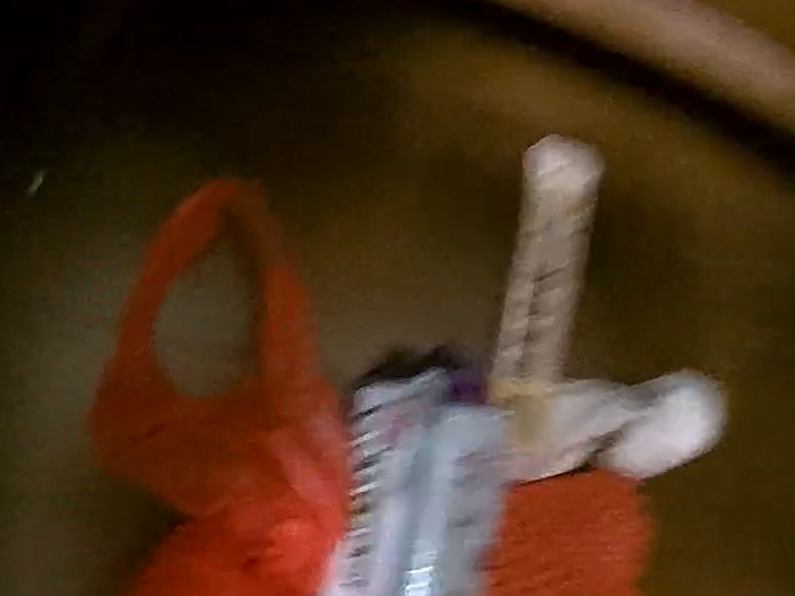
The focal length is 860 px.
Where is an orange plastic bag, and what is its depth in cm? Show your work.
Position in the image: (256, 459)
Edge pixels: (108, 470), (348, 446)
Span in pixels = √((348 − 108)² + (470 − 446)²) = 241 px
Actual span ≈ 8.6 cm
Distance from the camera = focal length × actual span ÷ span in pixels = 860 × 8.6 ÷ 241 = 30.7 cm
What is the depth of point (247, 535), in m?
0.300
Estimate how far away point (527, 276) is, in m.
0.328
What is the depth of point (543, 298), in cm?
32.9
